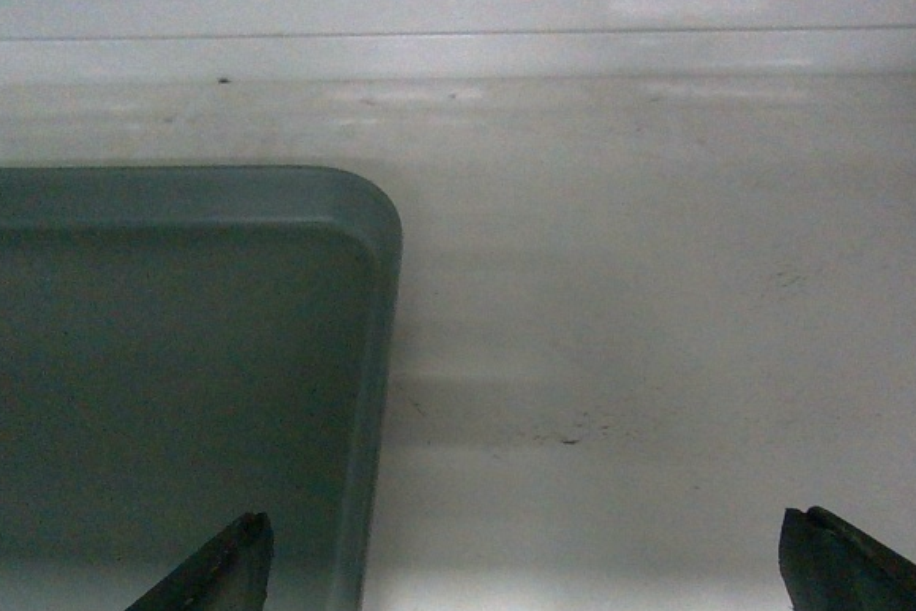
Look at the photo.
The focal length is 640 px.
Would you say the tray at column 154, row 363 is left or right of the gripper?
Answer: With respect to the fingers, the tray at column 154, row 363 is located on the left.
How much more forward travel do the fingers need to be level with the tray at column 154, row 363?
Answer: The remaining forward travel before the fingers are even with the tray at column 154, row 363 is 77 mm.
